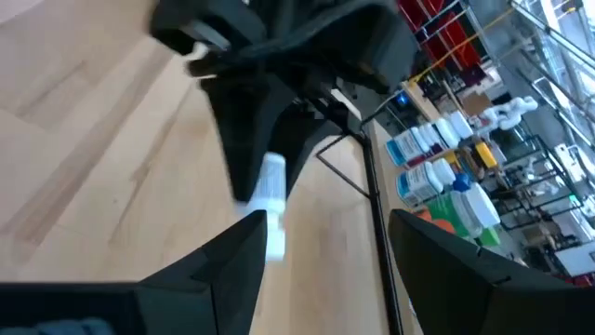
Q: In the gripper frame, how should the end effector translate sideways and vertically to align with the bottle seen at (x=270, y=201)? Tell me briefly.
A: It's 0.028 m to the left and 0.028 m down.
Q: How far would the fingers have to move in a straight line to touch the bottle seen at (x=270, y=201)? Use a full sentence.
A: The distance separating the bottle seen at (x=270, y=201) from the fingertips is 0.082 m.
